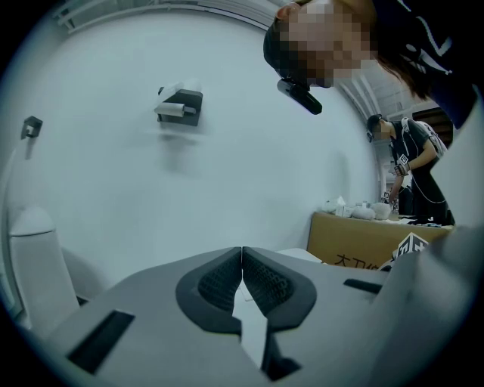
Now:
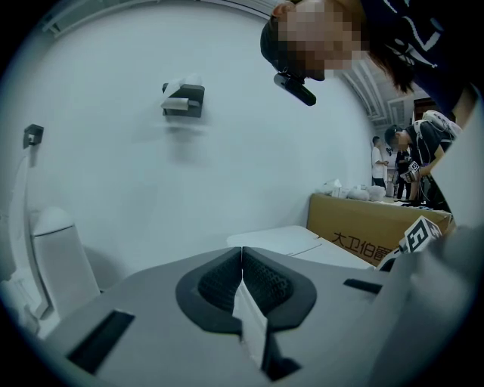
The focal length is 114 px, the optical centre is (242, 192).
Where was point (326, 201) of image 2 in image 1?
[328, 220]
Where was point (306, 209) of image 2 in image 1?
[307, 230]
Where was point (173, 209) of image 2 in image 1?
[160, 224]
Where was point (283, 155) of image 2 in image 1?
[285, 170]
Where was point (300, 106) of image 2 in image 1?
[304, 116]
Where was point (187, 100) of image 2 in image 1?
[182, 106]
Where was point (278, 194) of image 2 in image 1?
[278, 212]
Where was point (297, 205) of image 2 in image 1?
[298, 225]
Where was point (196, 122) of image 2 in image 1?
[192, 130]
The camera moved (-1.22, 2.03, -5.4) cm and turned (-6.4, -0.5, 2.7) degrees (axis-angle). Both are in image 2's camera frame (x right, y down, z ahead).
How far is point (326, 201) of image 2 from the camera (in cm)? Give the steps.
Same point in image 1: (328, 220)
Lens distortion: too large to triangulate
Estimated depth ≈ 63.2 cm
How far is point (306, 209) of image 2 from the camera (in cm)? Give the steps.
Same point in image 1: (307, 230)
Lens distortion: too large to triangulate
Estimated depth ≈ 75.5 cm
